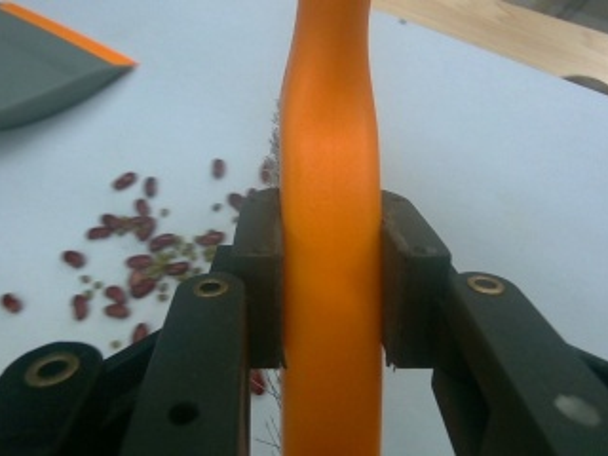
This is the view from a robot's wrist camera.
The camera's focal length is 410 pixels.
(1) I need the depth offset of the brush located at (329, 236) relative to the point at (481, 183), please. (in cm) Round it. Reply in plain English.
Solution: Looks like -19 cm.
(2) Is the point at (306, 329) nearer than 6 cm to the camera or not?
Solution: no
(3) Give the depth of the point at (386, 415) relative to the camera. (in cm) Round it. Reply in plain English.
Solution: Roughly 20 cm.
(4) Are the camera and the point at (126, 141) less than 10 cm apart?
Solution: no
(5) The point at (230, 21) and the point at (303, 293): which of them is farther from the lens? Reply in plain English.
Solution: The point at (230, 21) is more distant.
